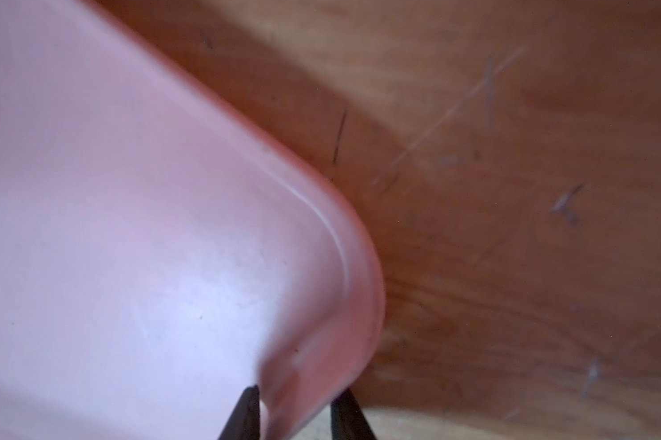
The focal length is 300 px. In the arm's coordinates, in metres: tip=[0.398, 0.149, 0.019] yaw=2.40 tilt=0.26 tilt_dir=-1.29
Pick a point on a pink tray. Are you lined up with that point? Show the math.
Pink tray: at (124, 263)
Where the gripper would land: (299, 402)
Gap right in the picture ≈ -0.055 m
Gap up in the picture ≈ 0.041 m
Picture right, in the arm's axes = (cos(yaw), sin(yaw)) = (cos(2.40), sin(2.40)) = (-0.737, 0.675)
Picture up, in the arm's axes = (-sin(yaw), cos(yaw)) = (-0.675, -0.737)
Move = gap right × picture right + gap up × picture up = -0.055 × (-0.737, 0.675) + 0.041 × (-0.675, -0.737) = (0.013, -0.067) m
Target = tip + move = (0.398, 0.149) + (0.013, -0.067) = (0.411, 0.082) m
Distance to move = √(0.013² + (-0.067)²) = 0.068 m
Lined up (within 0.02 m)? 0.068 ≥ 0.02, so no
